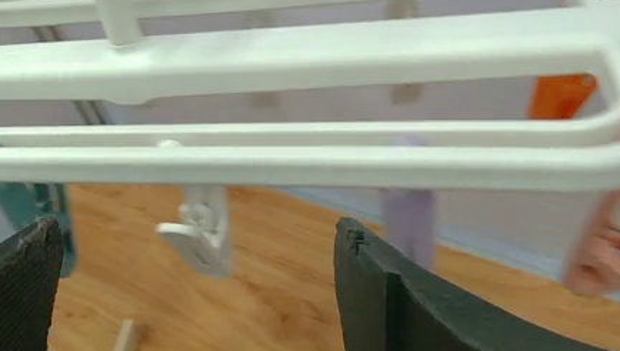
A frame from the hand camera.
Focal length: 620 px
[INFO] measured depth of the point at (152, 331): 0.691 metres
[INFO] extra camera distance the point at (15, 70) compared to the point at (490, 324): 0.139 metres
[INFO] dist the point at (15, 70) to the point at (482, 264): 0.559 metres
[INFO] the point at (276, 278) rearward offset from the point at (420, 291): 0.614 metres
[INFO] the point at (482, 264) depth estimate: 0.684 metres
